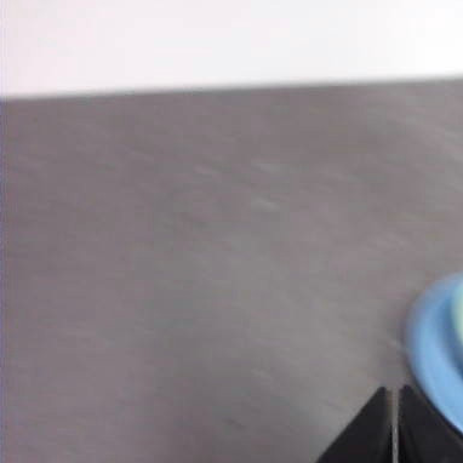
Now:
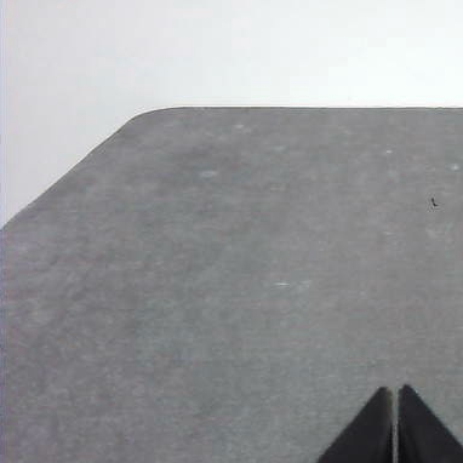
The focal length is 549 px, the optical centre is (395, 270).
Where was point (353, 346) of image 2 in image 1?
[143, 383]
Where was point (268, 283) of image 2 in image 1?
[59, 334]
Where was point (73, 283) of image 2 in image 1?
out of view
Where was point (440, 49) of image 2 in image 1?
[189, 43]
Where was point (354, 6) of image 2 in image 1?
[92, 6]
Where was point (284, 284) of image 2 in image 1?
[74, 333]
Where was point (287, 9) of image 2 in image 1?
[19, 11]
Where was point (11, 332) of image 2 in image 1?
out of view
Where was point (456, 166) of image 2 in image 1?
[217, 175]
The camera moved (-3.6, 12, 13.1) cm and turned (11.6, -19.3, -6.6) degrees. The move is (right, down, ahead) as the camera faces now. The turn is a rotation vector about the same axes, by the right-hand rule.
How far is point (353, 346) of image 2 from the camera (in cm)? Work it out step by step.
In image 1: (143, 383)
Lens distortion: small
Corrected for the turn = (143, 383) rotated by (-11.6, 19.3, 6.6) degrees = (319, 470)
Parallax in y = 470 - 346 = 124 px
Pixels from centre = 470 - 270 = 200 px
Depth = (focal length * move down - pixels from centre * move ahead) / parallax = (549 * 12 - 200 * 13.1) / 124 = (6588 - 2620) / 124 = 3968 / 124 = 32.0 cm
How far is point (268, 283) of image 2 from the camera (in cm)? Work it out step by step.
In image 1: (59, 334)
Lens distortion: small
Corrected for the turn = (59, 334) rotated by (-11.6, 19.3, 6.6) degrees = (259, 409)
Parallax in y = 409 - 283 = 126 px
Pixels from centre = 409 - 270 = 139 px
Depth = (focal length * move down - pixels from centre * move ahead) / parallax = (549 * 12 - 139 * 13.1) / 126 = (6588 - 1820.9) / 126 = 4767.1 / 126 = 37.8 cm
